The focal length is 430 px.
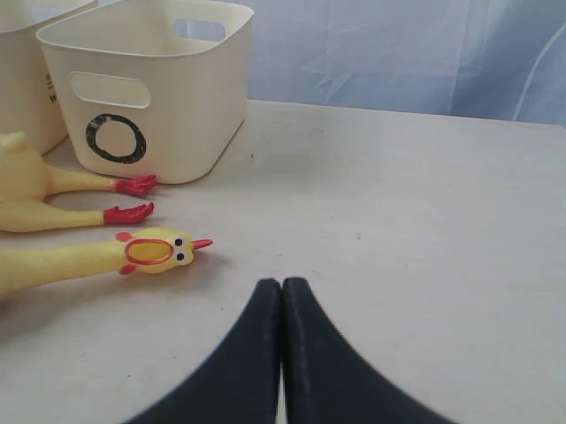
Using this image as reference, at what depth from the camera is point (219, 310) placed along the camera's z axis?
33.6 centimetres

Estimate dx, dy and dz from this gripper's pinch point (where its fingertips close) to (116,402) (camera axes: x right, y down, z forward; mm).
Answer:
(-102, 99, 154)

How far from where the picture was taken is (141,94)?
425 mm

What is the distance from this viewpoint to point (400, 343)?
319 mm

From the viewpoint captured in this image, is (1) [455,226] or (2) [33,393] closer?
(2) [33,393]

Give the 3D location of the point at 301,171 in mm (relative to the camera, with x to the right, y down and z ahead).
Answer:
(24, -25, 512)

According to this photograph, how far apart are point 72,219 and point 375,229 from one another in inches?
11.26

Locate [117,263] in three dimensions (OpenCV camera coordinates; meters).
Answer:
(-0.125, 0.054, 0.334)

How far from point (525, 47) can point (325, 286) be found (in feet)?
1.848

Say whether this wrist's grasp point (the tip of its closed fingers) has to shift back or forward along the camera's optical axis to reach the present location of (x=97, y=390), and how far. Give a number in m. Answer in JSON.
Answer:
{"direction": "forward", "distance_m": 0.159}

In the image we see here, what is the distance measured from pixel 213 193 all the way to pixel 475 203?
11.08 inches

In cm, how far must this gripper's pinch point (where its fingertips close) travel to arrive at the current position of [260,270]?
25.6

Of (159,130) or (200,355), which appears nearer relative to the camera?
(200,355)

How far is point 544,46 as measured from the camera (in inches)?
26.78

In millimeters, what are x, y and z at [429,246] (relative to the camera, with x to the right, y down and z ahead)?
(139, 50, 410)

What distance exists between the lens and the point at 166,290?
0.351m

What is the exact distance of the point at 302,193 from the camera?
47.4cm

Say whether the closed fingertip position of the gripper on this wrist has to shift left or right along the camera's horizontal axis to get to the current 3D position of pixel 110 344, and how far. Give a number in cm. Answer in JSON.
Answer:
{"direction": "left", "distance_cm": 11.9}

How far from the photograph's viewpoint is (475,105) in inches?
29.43

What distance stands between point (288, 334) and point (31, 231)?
1.273ft

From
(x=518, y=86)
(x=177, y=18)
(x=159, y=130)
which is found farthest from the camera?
(x=518, y=86)

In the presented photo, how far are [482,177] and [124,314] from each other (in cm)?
41.6

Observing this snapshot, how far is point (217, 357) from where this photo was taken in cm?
7.9

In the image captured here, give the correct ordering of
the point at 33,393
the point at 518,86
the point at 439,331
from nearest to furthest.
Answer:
the point at 33,393 < the point at 439,331 < the point at 518,86

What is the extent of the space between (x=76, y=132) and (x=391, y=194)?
1.116ft

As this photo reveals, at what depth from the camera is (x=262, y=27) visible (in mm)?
738

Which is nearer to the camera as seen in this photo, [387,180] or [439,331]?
[439,331]
